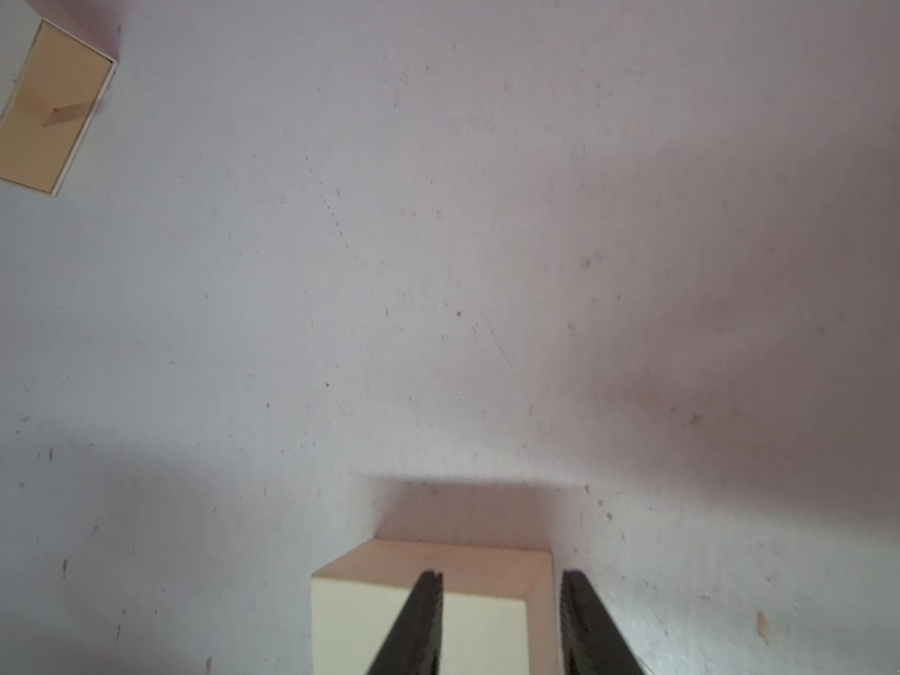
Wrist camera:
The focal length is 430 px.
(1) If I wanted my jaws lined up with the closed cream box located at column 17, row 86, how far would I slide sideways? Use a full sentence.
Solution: Compared with the fingertips, the closed cream box located at column 17, row 86 sits off to the side by 10.4 inches to the left.
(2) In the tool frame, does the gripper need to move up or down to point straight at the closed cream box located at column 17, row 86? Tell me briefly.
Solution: Move up.
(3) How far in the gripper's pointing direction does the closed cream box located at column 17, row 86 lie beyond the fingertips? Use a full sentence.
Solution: For the fingertips to be even with the closed cream box located at column 17, row 86, the arm must advance 8.0 inches.
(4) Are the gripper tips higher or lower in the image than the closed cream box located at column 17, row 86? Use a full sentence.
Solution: The gripper tips are lower in the image.
